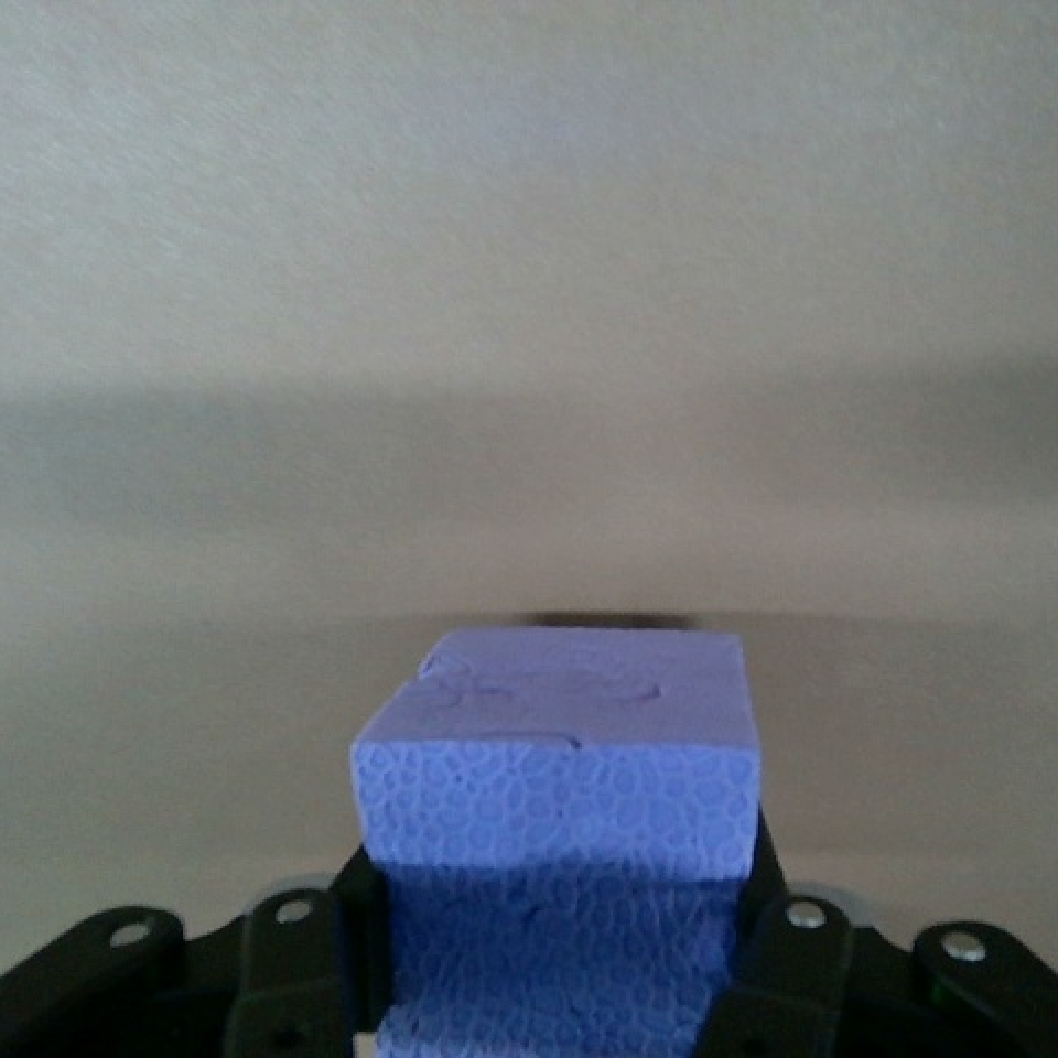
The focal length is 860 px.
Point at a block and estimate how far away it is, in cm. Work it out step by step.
Location: (558, 787)
Edges: (364, 843), (752, 843)
Size in pixels = 752 - 364 = 388 px
Real size ~ 5.5 cm
Distance from the camera = focal length * real size / size in pixels = 860 * 5.5 / 388 = 12.2 cm
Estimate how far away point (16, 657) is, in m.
0.200
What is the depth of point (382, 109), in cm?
16.2
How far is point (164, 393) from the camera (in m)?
0.180
